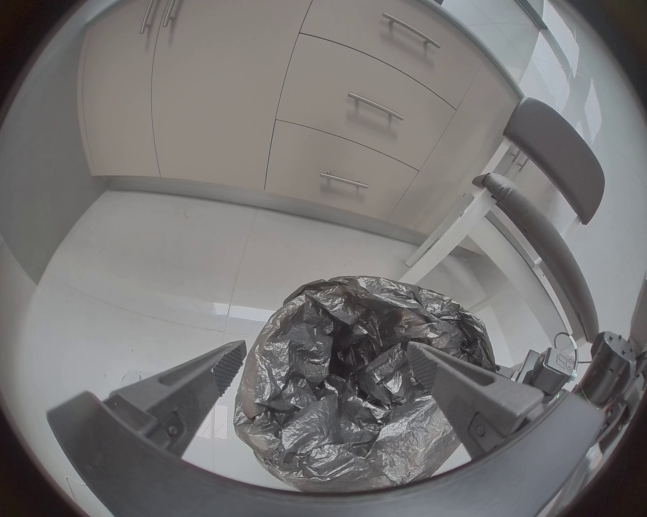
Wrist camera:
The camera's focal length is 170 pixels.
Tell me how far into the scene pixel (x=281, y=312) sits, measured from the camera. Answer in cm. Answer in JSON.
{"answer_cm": 16.9}
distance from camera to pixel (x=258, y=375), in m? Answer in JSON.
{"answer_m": 0.124}
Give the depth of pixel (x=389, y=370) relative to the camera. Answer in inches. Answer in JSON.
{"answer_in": 7.4}
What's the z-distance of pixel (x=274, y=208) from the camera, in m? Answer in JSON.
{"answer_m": 0.648}
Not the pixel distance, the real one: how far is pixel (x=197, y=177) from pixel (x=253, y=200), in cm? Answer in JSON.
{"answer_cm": 21.6}
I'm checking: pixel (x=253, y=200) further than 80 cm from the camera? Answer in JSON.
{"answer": false}
